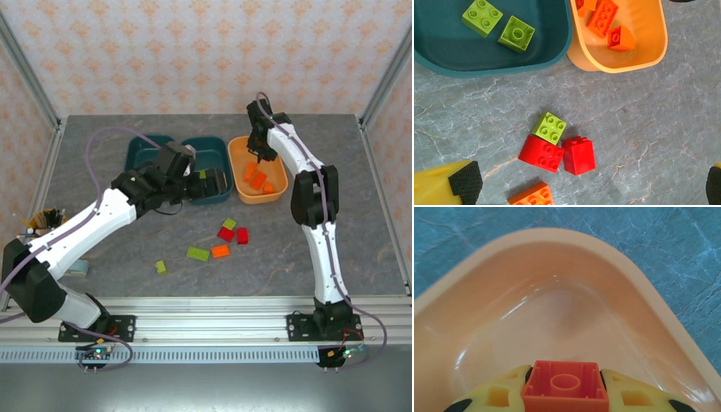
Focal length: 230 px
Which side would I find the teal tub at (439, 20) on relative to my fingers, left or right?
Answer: Left.
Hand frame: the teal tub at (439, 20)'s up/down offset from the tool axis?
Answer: Up 2.6 centimetres.
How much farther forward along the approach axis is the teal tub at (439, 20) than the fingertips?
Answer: 18.8 centimetres.
